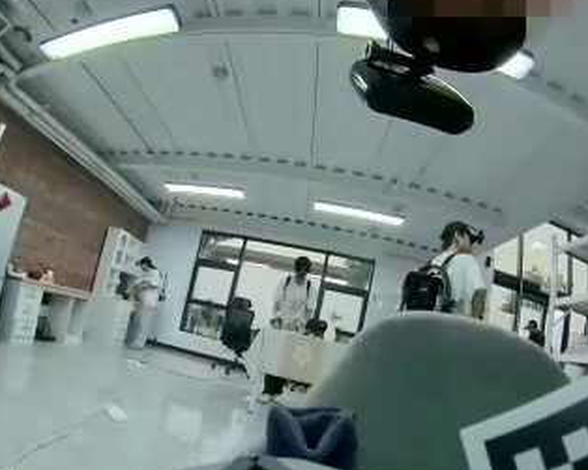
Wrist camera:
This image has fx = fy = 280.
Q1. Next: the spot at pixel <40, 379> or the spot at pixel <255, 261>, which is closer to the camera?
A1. the spot at pixel <40, 379>

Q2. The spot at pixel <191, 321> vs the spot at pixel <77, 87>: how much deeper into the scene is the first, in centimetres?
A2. 222 centimeters

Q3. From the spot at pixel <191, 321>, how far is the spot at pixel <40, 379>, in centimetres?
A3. 351 centimeters

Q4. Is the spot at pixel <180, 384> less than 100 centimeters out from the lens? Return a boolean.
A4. false

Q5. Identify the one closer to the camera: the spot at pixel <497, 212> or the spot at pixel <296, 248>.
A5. the spot at pixel <497, 212>

